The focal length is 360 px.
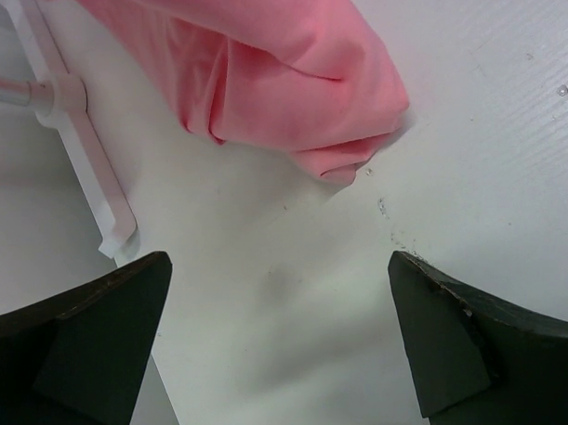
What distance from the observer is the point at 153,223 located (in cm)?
30.1

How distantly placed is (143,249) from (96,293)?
0.225m

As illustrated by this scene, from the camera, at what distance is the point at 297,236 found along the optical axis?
8.66 inches

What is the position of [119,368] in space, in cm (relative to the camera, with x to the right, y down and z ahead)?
(-4.9, 4.7, 10.8)

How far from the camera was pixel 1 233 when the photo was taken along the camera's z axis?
1.278 feet

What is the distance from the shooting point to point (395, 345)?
0.188 m

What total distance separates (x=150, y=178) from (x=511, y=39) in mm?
258

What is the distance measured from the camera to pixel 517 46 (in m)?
0.150

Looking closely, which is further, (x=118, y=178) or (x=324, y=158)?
(x=118, y=178)

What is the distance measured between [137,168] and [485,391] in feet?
0.974

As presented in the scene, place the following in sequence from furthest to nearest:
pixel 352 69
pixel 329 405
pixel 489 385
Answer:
pixel 329 405 > pixel 352 69 > pixel 489 385

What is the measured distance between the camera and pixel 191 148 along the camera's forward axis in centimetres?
26.8

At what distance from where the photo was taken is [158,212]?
29.7 centimetres

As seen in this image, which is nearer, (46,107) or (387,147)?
(387,147)

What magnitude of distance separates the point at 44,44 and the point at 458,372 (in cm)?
47.0

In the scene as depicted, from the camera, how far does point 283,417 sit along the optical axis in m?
0.237

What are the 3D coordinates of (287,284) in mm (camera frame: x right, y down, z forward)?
(2, 45, 227)

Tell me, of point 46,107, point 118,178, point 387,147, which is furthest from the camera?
point 46,107

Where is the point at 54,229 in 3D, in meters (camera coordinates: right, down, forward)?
(-0.269, 0.020, 0.427)

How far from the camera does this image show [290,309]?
0.227 m

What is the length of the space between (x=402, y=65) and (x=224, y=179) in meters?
0.133

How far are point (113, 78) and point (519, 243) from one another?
32.6 cm

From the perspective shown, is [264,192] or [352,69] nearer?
[352,69]
